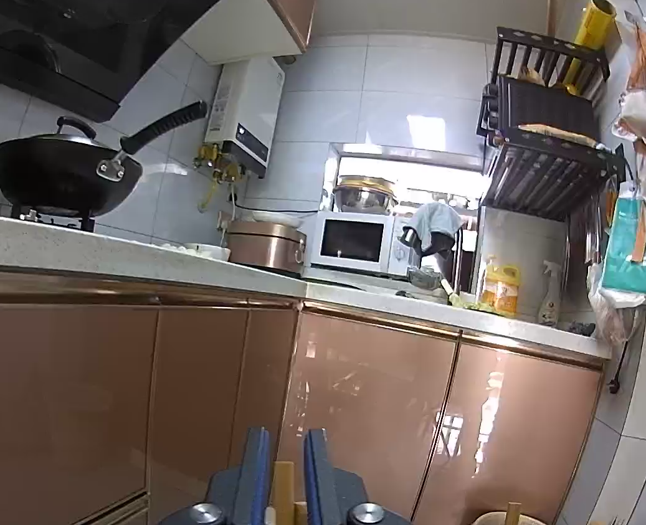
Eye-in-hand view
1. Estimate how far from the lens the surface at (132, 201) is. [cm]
The z-distance from the camera to the surface at (132, 201) is 112.0 centimetres.
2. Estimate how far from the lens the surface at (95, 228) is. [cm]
The z-distance from the camera to the surface at (95, 228) is 98.1 centimetres.
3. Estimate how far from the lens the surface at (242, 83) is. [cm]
The z-distance from the camera to the surface at (242, 83) is 137.7 centimetres.
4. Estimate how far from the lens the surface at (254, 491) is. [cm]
The z-distance from the camera to the surface at (254, 491) is 7.9 centimetres.
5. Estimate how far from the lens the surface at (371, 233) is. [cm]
The z-distance from the camera to the surface at (371, 233) is 155.3 centimetres.
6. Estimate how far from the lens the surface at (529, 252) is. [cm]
The z-distance from the camera to the surface at (529, 252) is 137.7 centimetres.
